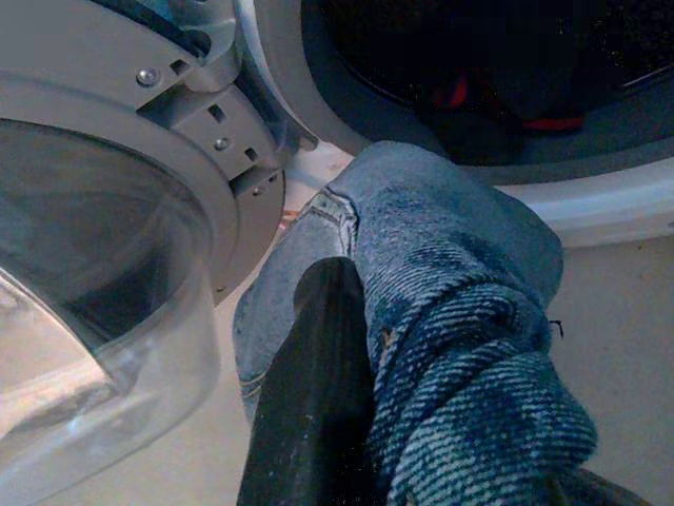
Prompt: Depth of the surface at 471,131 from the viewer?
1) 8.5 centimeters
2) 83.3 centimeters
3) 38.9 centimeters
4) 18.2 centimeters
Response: 3

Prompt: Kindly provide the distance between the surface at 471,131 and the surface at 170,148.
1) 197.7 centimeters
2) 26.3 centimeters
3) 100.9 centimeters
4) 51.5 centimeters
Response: 2

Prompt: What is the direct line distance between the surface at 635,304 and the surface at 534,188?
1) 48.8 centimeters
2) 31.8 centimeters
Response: 2

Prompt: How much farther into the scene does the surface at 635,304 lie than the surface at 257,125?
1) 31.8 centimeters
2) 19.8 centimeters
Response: 1

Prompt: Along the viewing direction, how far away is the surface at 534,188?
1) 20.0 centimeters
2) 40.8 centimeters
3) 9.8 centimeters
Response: 2

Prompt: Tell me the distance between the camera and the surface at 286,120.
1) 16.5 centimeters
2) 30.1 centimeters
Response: 2

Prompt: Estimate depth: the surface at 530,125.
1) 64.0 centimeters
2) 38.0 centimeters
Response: 2

